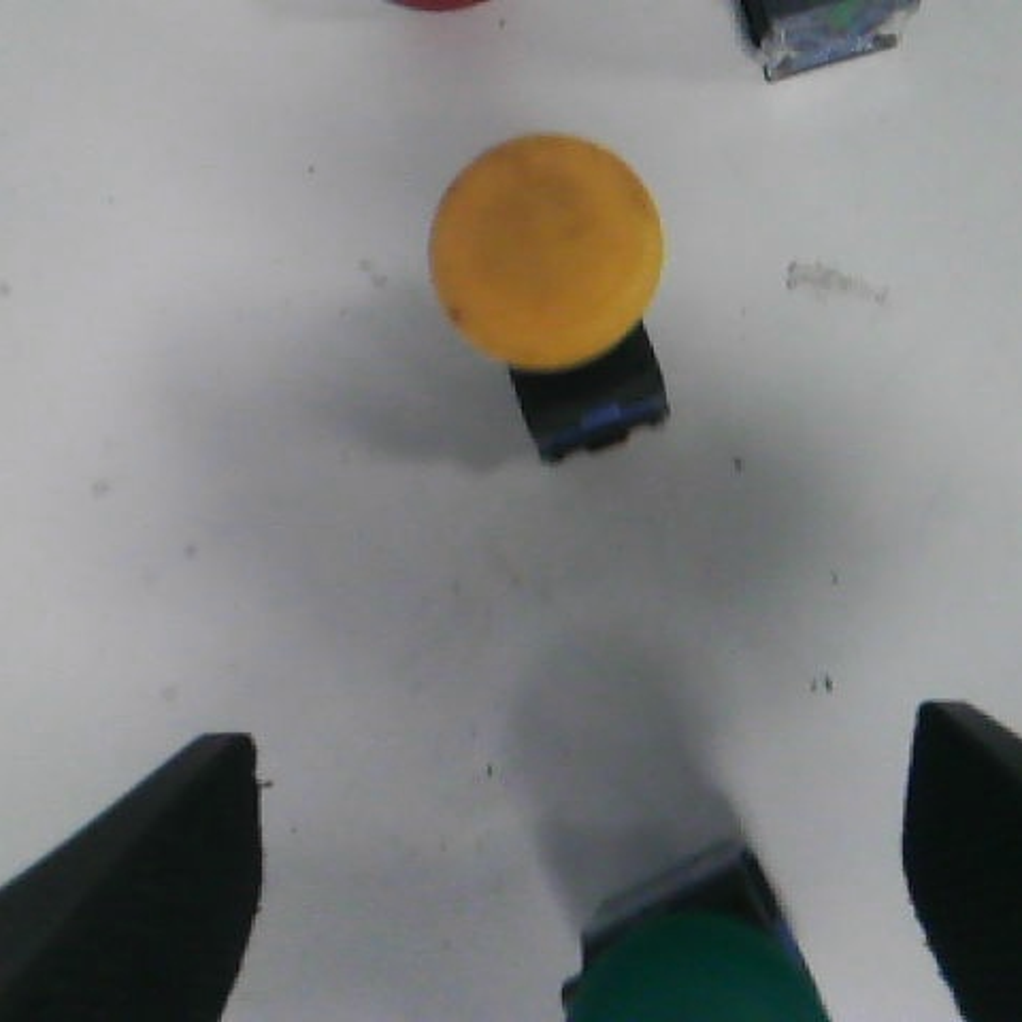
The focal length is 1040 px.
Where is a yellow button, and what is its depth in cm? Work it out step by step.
Location: (546, 239)
Opposite edges: (456, 323), (638, 178)
Size in the image = sqrt((638 - 456)**2 + (323 - 178)**2) = 233 px
True size ~ 3.6 cm
Distance from the camera = focal length * true size / size in the image = 1040 * 3.6 / 233 = 16.1 cm
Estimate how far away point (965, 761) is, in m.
0.09
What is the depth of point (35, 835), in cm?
22.0
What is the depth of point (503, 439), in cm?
22.9
